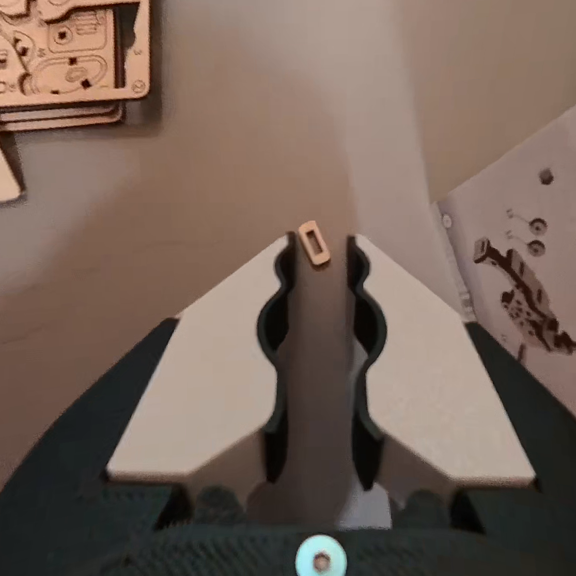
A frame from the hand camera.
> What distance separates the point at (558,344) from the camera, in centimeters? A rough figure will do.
Around 11 centimeters.
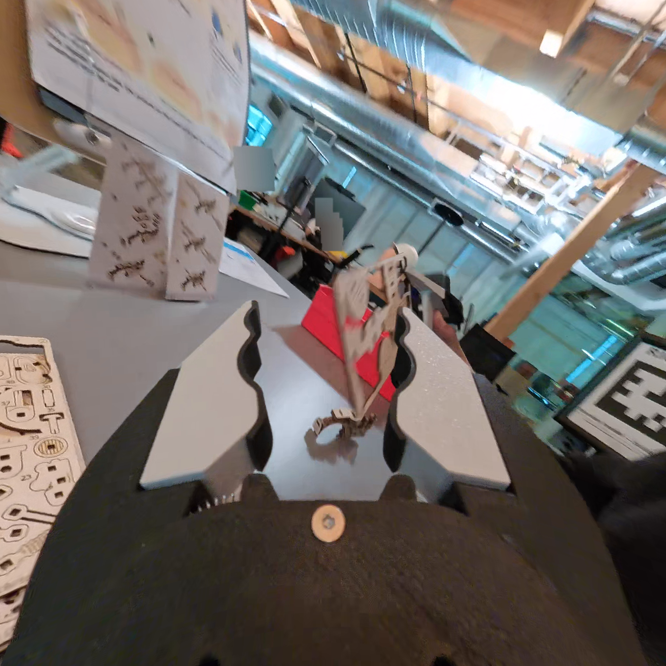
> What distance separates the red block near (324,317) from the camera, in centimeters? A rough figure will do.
Around 62 centimeters.
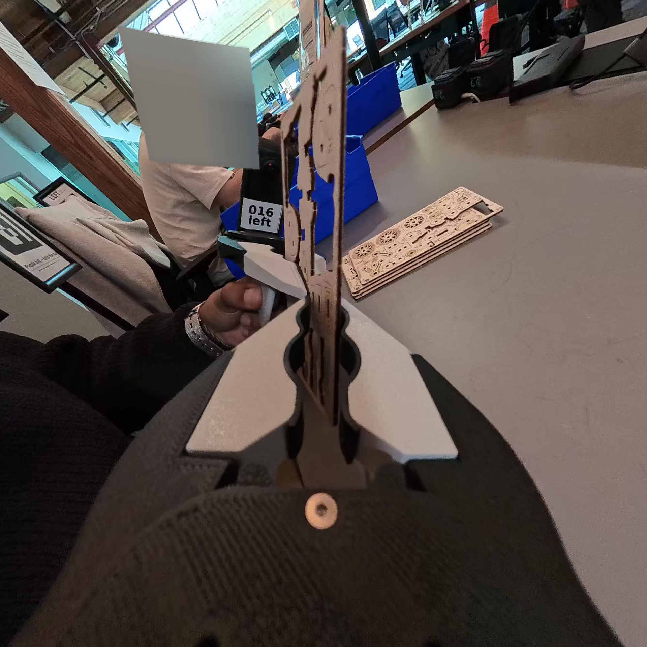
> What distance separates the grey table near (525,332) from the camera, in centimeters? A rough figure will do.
Around 20 centimeters.
